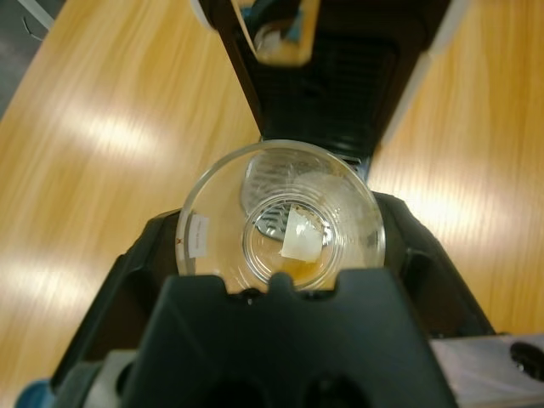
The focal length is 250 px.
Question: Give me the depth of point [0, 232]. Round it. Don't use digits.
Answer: twenty-five centimetres

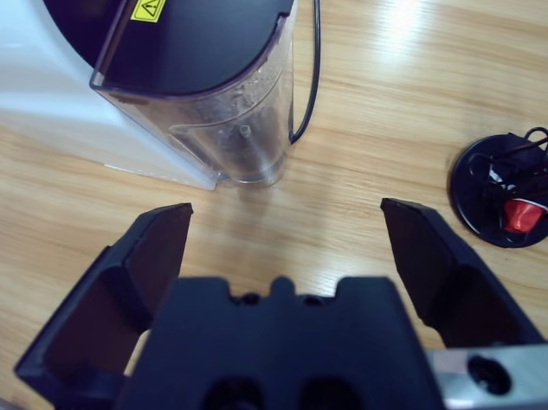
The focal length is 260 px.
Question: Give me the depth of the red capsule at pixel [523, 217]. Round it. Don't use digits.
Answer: twenty centimetres

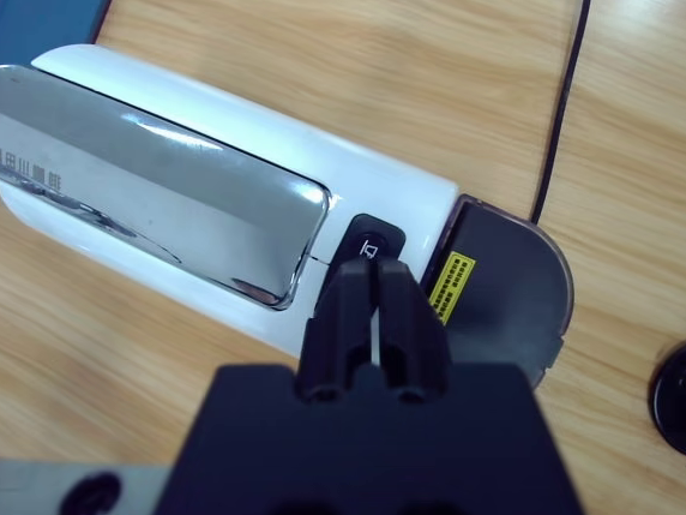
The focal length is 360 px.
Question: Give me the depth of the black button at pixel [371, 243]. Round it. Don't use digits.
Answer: twelve centimetres

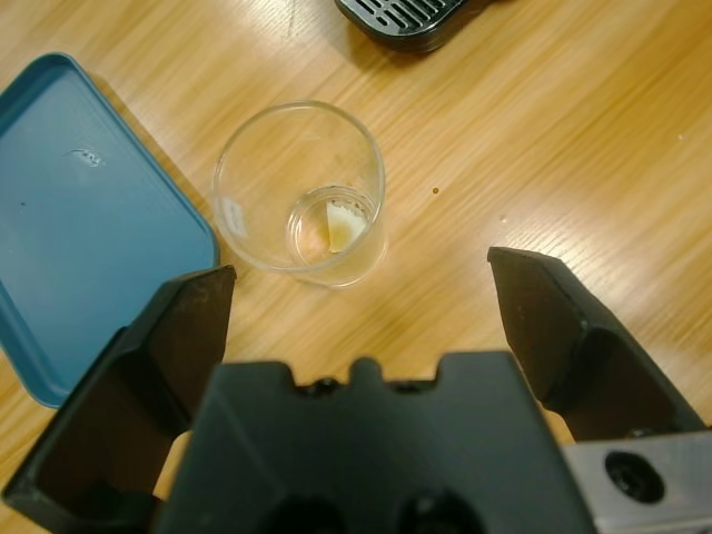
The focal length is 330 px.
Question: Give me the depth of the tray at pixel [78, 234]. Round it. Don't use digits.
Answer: twenty-four centimetres

